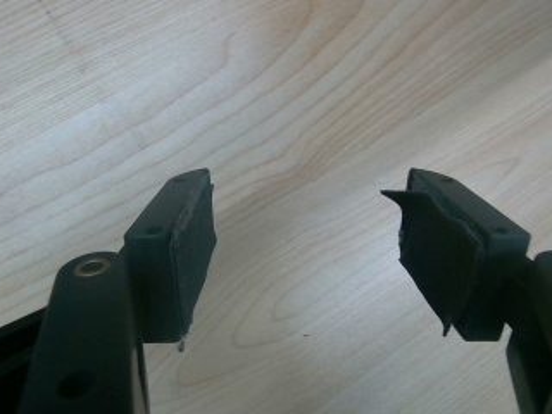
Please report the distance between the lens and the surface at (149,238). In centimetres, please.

The distance from the camera to the surface at (149,238) is 7.8 cm.

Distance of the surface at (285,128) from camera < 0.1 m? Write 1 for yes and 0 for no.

0

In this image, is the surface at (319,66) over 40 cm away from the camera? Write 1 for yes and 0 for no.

0

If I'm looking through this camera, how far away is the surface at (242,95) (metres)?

The depth of the surface at (242,95) is 0.187 m.

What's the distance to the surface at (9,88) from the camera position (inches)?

From the viewpoint of this photo, the surface at (9,88) is 7.0 in away.

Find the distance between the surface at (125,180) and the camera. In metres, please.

The range from the camera to the surface at (125,180) is 0.177 m.

